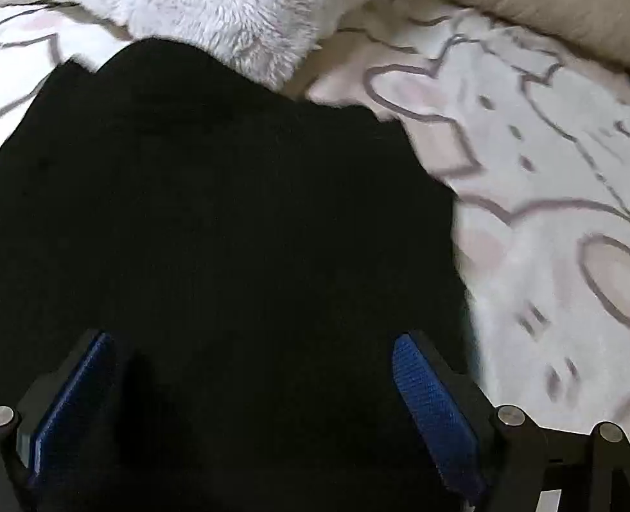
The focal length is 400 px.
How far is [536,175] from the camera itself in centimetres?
31.7

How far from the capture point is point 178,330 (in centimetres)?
11.8

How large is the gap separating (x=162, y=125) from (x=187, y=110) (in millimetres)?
14

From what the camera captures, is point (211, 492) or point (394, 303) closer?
point (211, 492)

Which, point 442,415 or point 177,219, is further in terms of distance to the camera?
point 177,219

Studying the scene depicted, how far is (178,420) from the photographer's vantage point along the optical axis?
10.5cm

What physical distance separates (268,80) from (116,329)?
0.210m

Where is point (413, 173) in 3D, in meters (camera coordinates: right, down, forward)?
(0.044, -0.035, 0.169)

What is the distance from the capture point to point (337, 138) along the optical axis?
0.169 metres

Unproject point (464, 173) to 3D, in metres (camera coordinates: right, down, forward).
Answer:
(0.120, -0.063, 0.293)

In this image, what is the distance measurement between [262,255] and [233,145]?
0.052 m

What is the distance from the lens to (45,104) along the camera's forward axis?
0.138 m

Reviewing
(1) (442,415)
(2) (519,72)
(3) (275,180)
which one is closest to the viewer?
(1) (442,415)

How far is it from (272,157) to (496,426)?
127 millimetres

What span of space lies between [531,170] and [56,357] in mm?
369

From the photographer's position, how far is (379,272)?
142 mm

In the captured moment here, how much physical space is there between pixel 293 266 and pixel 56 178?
0.098 m

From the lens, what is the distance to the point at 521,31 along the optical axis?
456 mm

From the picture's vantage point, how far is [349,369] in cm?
12.2

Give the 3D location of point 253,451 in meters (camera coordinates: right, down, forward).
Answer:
(-0.016, 0.058, 0.105)

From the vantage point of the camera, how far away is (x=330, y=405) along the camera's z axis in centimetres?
11.6

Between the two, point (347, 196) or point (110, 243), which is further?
point (347, 196)

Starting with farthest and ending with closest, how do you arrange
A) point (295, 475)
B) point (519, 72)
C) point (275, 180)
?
point (519, 72)
point (275, 180)
point (295, 475)
